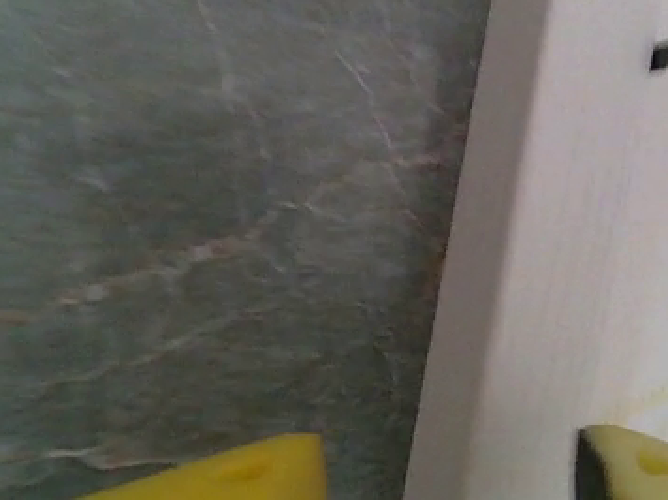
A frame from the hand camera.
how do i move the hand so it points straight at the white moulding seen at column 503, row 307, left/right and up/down Right: 0.8 centimetres, up: 1.1 centimetres.
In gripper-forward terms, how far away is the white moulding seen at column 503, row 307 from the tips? 1.9 centimetres.
